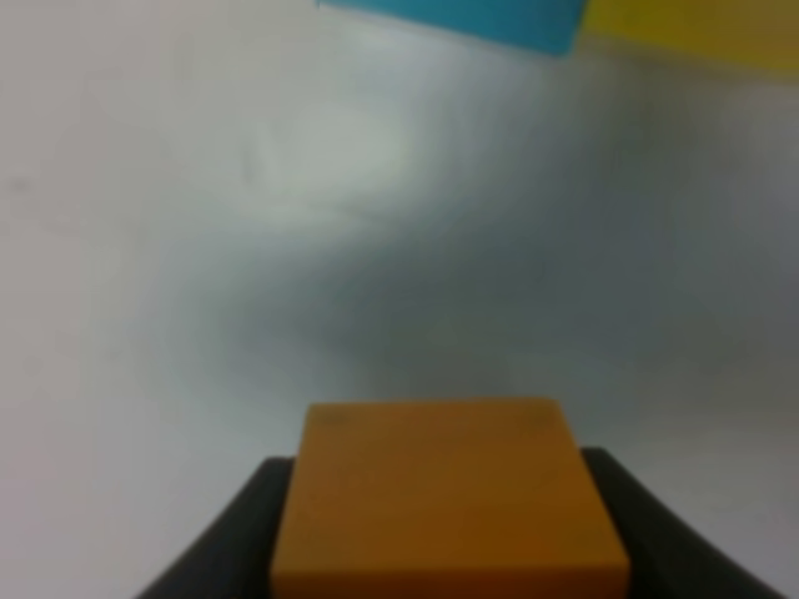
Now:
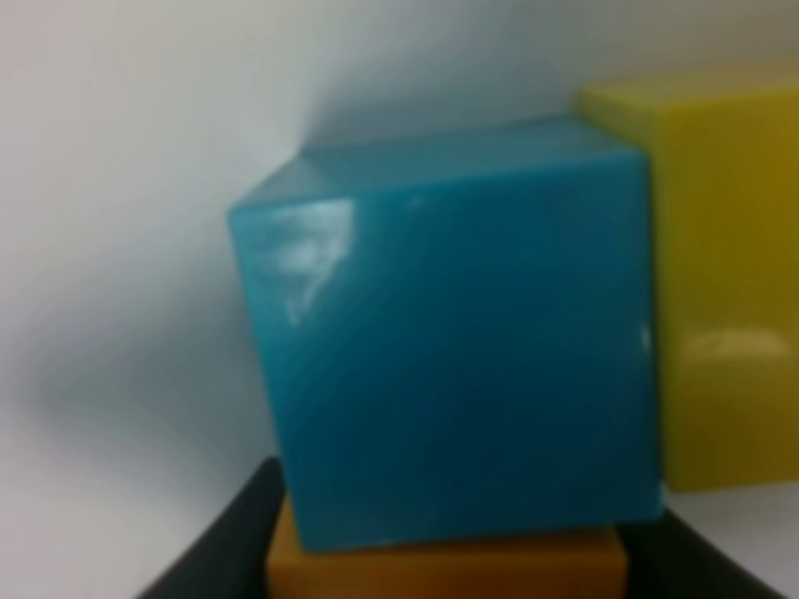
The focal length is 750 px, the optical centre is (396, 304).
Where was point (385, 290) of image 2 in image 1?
out of view
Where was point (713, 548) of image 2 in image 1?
on the gripper
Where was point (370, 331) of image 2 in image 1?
out of view
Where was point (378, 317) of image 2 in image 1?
out of view
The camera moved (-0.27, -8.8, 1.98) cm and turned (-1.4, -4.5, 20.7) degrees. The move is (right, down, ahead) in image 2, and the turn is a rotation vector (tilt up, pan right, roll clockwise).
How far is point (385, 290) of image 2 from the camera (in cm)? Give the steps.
Match in image 1: out of view, so can't triangulate
Depth by eye ≈ 7.4 cm
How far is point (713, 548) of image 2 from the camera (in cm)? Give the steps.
Match in image 1: it moves with the camera, so can't triangulate
Depth by eye ≈ 8.6 cm
